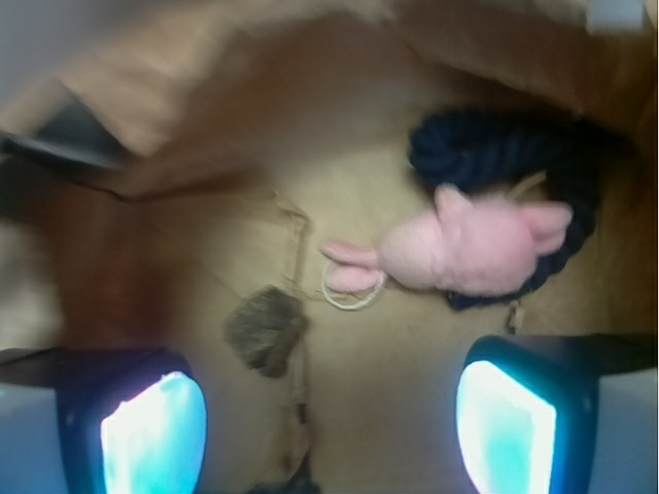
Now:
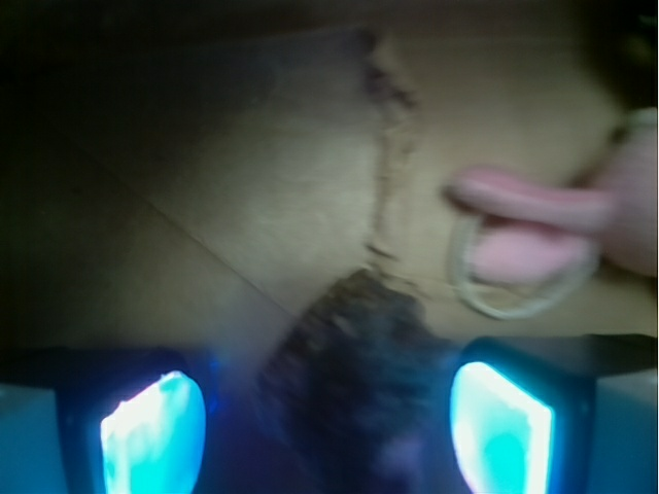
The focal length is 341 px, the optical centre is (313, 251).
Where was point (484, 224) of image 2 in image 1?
[337, 265]
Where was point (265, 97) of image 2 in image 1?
[240, 208]
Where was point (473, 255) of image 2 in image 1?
[329, 279]
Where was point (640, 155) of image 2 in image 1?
[388, 237]
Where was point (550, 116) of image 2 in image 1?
[378, 210]
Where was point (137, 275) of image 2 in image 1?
[185, 286]
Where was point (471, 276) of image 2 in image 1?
[330, 289]
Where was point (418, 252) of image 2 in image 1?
[307, 277]
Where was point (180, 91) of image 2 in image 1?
[204, 206]
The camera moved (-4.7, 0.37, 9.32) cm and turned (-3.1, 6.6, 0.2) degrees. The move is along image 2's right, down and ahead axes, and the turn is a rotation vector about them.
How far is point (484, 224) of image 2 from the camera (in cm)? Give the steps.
Match in image 1: (337, 265)
Lens distortion: small
Without the rotation = (337, 265) rotated by (3.1, -6.6, -0.2) degrees = (298, 246)
Disparity in x = 298 - 484 = -186 px
Pixels from centre = 298 - 313 = -15 px
Depth = (focal length * move right - pixels from centre * move ahead) / disparity = (341 * (-4.7) - (-15) * 9.32) / (-186) = (-1602.7 - (-139.8)) / (-186) = -1462.9 / (-186) = 7.9 cm
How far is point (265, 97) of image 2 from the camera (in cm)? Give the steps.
Match in image 1: (240, 208)
Lens distortion: small
Without the rotation = (240, 208) rotated by (3.1, -6.6, -0.2) degrees = (197, 188)
Disparity in y = 188 - 97 = 91 px
Pixels from centre = 188 - 251 = -63 px
Depth = (focal length * move down - pixels from centre * move ahead) / disparity = (341 * 0.37 - (-63) * 9.32) / 91 = (126.17 - (-587.16)) / 91 = 713.33 / 91 = 7.8 cm
